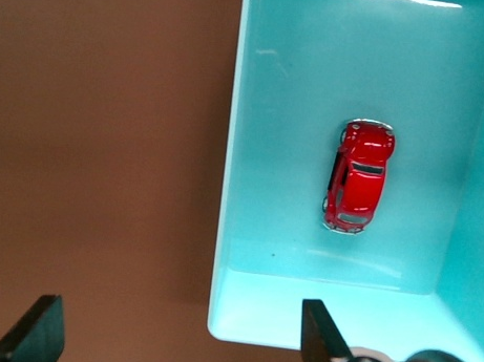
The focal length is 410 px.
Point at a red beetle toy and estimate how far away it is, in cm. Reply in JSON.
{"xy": [359, 175], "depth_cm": 36.2}
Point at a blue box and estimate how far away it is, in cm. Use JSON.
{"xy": [231, 167], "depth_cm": 31.8}
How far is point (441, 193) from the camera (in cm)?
39.9
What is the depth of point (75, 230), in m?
0.439
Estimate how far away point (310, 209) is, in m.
0.412
